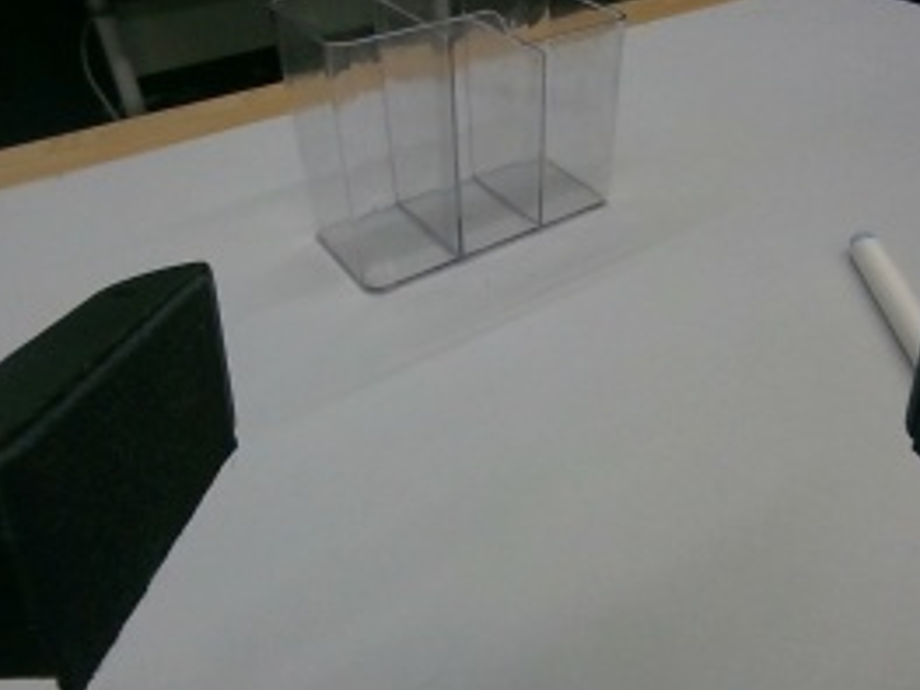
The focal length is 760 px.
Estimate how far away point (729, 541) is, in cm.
21.8
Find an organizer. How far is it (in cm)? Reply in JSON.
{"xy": [449, 57], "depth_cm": 26.8}
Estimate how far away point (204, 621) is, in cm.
20.1
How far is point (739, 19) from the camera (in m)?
0.586
